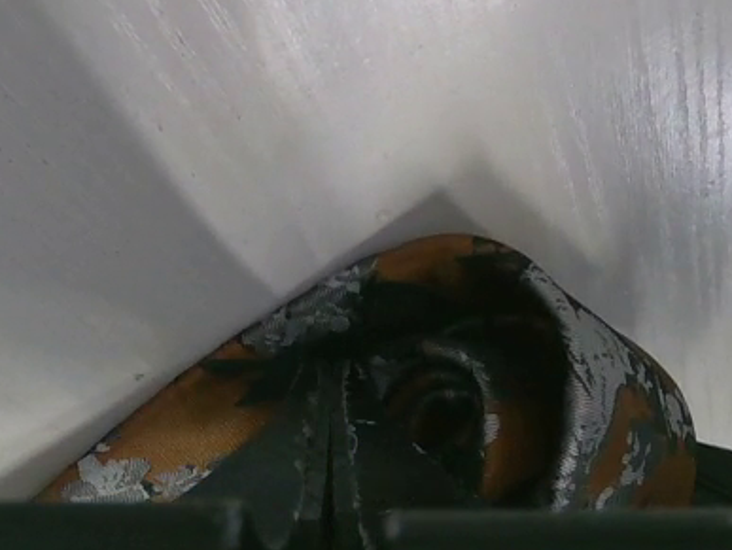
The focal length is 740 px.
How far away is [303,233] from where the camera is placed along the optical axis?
12.5 cm

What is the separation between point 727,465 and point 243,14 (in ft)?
0.44

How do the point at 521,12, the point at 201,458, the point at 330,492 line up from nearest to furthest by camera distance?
the point at 330,492 < the point at 521,12 < the point at 201,458

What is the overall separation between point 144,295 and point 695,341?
146 millimetres

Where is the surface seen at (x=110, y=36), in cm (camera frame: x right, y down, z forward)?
(-3.2, -3.0, 9.2)

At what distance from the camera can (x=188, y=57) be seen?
97 millimetres

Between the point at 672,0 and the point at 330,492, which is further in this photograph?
the point at 672,0

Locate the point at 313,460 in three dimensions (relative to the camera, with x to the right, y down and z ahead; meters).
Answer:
(-0.007, 0.024, 0.094)

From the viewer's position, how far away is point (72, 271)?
114 mm

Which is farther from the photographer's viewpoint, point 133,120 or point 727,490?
point 727,490

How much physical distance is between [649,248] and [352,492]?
0.10m

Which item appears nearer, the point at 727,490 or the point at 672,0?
the point at 672,0

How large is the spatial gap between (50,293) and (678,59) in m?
0.11

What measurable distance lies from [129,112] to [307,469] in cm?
5.4

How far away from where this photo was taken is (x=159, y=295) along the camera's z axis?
12.4cm

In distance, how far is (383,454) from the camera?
0.10 meters

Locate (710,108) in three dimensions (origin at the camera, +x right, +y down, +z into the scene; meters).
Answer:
(0.064, -0.031, 0.137)

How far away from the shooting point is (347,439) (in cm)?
10.2

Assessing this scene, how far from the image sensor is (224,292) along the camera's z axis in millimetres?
128

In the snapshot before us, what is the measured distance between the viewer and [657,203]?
15.1 cm

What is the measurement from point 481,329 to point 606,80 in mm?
48

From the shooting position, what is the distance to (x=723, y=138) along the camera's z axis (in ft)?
0.47

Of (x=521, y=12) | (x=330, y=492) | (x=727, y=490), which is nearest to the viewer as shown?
(x=330, y=492)
